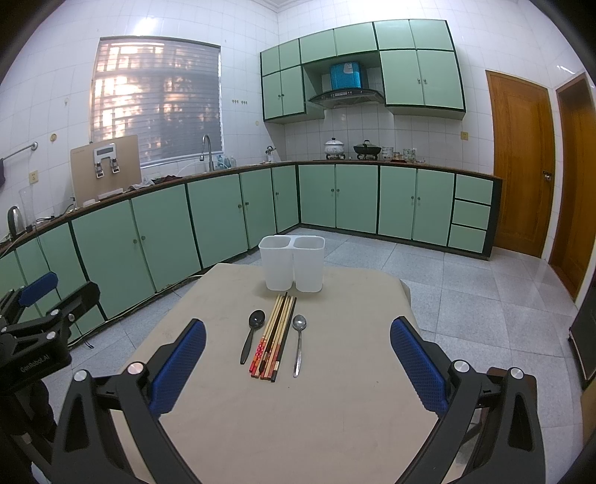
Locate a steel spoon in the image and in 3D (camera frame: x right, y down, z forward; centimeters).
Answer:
(298, 342), at (0.2, 16.6, 40.2)

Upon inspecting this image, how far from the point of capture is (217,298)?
1.796ft

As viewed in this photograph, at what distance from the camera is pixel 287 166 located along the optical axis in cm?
232.4

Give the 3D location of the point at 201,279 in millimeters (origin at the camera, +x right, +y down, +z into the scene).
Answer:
(-290, 78, 642)

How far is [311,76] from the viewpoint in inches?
84.18

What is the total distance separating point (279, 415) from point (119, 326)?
1.423 meters

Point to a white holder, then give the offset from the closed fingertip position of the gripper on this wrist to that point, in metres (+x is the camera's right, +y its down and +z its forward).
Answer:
(293,263), offset (-0.012, -0.013, 0.403)

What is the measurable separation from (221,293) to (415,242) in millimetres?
1977

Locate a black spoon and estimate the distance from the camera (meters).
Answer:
(251, 335), 0.420 meters

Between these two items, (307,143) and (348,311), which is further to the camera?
(307,143)

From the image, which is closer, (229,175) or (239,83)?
(229,175)

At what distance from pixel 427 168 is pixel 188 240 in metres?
2.042

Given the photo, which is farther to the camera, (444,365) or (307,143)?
(307,143)

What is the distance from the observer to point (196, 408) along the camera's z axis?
266 millimetres

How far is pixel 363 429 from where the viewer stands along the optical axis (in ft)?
0.758

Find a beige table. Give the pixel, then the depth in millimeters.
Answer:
[298, 416], 262 millimeters

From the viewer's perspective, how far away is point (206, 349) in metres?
0.387

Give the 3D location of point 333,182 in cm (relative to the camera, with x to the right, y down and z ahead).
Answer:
(36.5, -74.0, 227.9)

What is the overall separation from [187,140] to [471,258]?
2901 mm

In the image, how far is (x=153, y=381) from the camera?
0.062 m

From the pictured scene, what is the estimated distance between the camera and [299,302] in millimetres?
521
